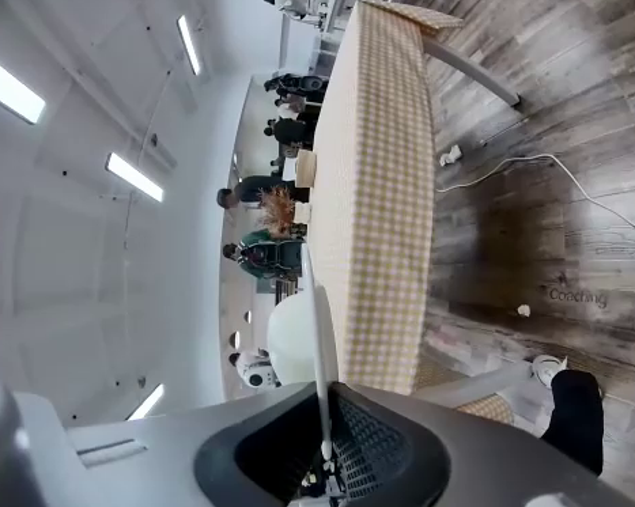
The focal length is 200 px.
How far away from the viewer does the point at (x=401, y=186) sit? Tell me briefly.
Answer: About 37 cm.
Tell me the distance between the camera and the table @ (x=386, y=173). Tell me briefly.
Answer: Roughly 37 cm from the viewpoint.
